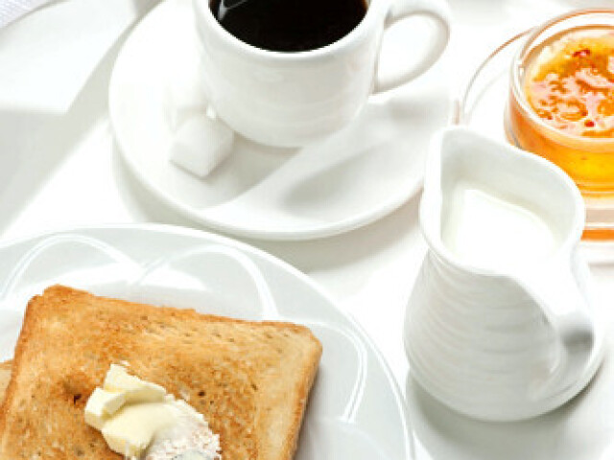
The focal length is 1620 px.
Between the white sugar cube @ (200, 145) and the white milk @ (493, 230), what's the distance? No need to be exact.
13 centimeters.
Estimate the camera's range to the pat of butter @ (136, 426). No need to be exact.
50 centimeters.
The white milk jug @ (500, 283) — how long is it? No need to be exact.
8 centimeters.
